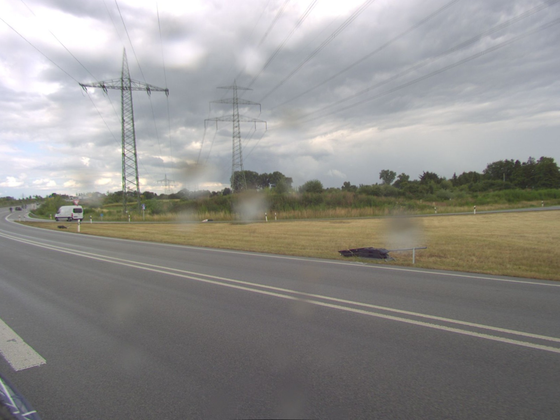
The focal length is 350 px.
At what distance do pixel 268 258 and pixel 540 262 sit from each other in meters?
7.84

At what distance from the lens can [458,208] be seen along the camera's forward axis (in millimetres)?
60590

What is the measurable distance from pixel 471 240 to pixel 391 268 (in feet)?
28.5

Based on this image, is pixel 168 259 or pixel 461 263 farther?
pixel 168 259

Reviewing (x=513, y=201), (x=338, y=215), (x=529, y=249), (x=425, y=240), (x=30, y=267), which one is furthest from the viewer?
(x=513, y=201)

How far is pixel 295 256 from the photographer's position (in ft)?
39.9

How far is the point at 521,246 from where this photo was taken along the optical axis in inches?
503

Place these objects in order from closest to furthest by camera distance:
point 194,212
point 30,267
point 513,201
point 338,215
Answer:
point 30,267
point 338,215
point 194,212
point 513,201

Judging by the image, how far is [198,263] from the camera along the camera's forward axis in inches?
423

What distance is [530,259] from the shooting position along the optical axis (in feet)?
33.7

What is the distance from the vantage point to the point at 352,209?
5631 cm

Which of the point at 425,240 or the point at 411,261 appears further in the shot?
the point at 425,240

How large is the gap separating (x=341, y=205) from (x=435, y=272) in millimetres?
51208

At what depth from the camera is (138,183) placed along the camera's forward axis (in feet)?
230

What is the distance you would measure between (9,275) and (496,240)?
17016 millimetres

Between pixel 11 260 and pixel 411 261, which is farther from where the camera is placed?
pixel 11 260

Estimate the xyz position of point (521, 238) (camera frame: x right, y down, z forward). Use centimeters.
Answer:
(1087, 126, 1581)

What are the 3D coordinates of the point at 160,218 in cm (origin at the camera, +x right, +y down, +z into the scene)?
(-2028, 143, 5906)

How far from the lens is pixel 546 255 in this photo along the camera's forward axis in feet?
35.4

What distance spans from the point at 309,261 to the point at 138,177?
66.9 m

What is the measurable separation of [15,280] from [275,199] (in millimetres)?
52884

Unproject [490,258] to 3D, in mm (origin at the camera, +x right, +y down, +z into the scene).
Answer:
(6371, 1433, 10632)

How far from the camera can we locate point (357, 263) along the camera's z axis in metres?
10.2
